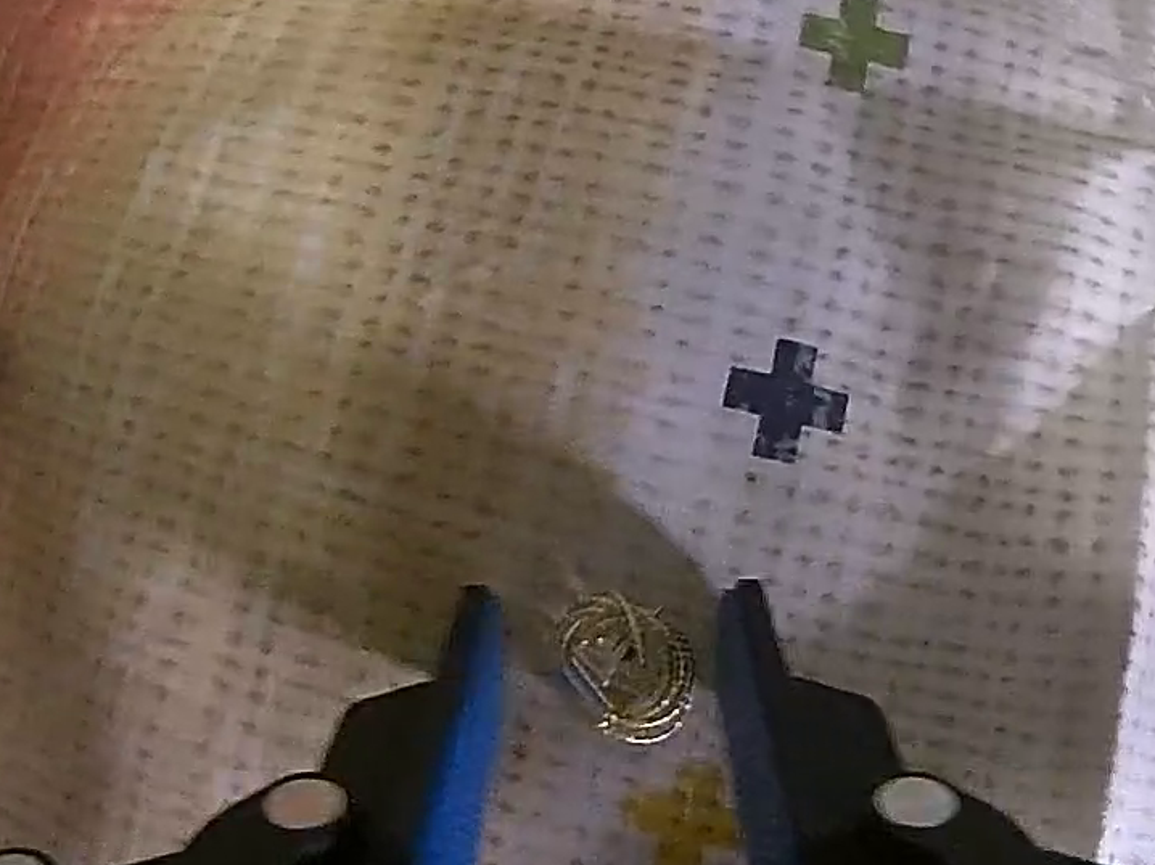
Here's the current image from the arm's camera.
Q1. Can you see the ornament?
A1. yes

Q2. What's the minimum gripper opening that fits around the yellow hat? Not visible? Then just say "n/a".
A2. n/a

